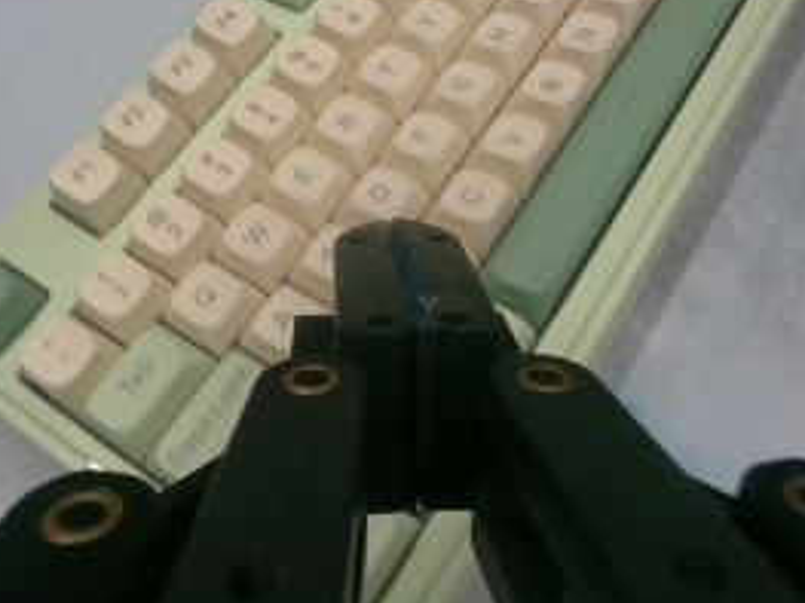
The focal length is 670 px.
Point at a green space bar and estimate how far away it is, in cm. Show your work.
Position in the image: (546, 246)
Edges: (592, 107), (652, 144)
Size in pixels = √((652 - 592)² + (144 - 107)²) = 70 px
True size ≈ 1.6 cm
Depth = focal length · true size / size in pixels = 670 · 1.6 / 70 = 15.3 cm
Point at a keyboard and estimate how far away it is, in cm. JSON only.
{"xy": [491, 96], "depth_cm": 16.4}
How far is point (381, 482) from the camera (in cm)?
8.8
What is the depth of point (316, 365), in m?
0.082
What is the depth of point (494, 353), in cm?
8.6
